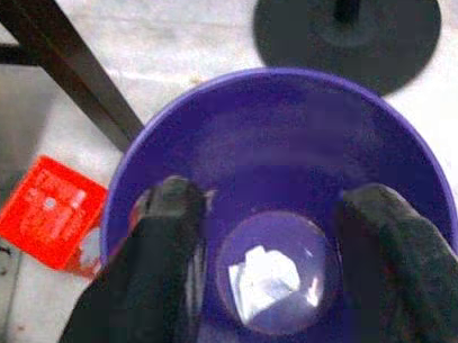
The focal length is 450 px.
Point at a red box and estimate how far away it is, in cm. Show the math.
Position in the image: (51, 214)
Edges: (37, 259), (88, 179)
Size in pixels = sqrt((88 - 37)**2 + (259 - 179)**2) = 95 px
True size ~ 11.5 cm
Depth = focal length * true size / size in pixels = 450 * 11.5 / 95 = 54.5 cm
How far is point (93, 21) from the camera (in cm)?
75.0
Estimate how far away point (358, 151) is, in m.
0.421
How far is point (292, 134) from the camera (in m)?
0.451
